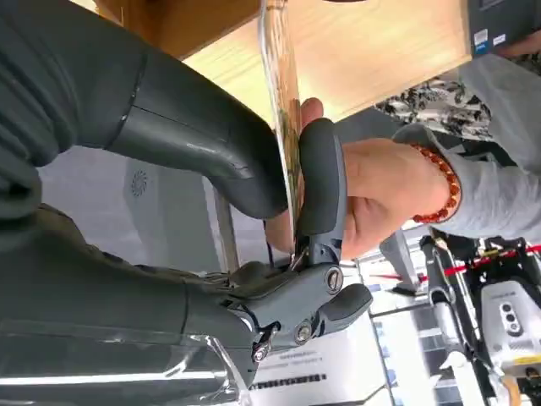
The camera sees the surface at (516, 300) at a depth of 1.4 m.
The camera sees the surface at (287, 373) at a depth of 5.3 m.
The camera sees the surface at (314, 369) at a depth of 5.1 m.
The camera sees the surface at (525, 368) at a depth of 1.4 m.
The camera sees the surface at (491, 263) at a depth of 1.6 m.
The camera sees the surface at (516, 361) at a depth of 1.4 m.
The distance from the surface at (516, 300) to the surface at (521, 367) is 0.3 m.
